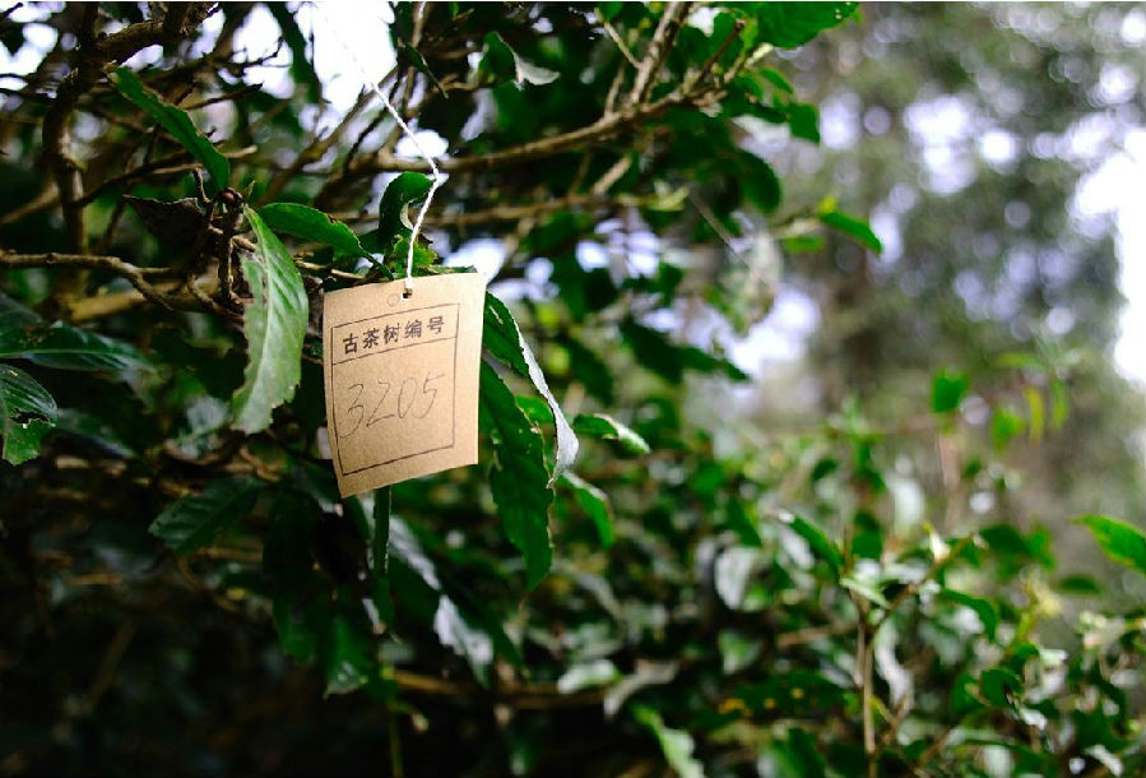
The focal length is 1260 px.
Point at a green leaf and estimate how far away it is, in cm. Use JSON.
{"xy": [270, 329], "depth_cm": 52.1}
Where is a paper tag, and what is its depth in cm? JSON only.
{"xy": [402, 378], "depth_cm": 55.3}
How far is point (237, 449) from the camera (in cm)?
74.0
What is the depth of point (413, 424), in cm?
54.7
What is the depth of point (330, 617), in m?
0.77
